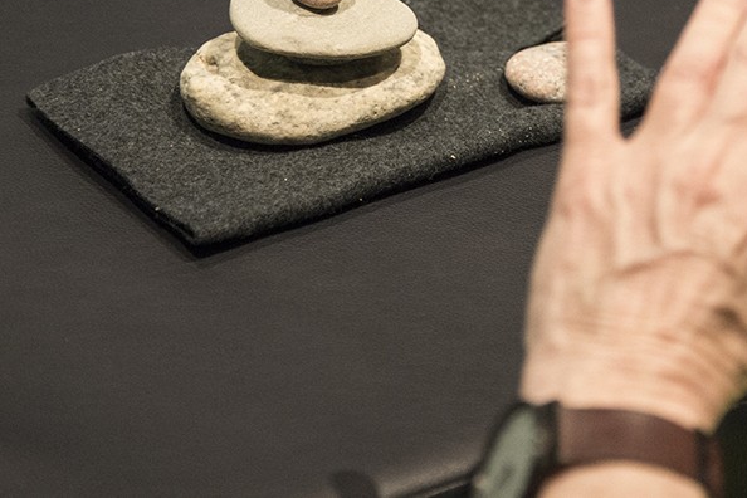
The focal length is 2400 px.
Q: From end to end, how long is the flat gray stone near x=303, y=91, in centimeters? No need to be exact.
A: 11 centimeters
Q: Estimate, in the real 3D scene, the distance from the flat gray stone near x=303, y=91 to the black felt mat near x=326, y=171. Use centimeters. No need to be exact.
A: 4 centimeters
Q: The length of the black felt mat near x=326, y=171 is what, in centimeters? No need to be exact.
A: 23 centimeters
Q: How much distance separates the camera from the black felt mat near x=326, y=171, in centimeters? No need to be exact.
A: 100 centimeters
